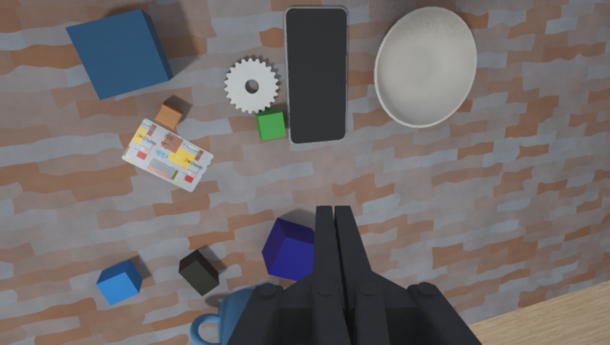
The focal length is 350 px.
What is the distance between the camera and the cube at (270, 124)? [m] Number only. 0.396
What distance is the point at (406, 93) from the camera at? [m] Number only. 0.456
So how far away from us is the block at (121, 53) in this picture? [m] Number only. 0.306
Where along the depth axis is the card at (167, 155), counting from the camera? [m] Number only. 0.403
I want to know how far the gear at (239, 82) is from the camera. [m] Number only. 0.389
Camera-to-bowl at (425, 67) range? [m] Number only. 0.452
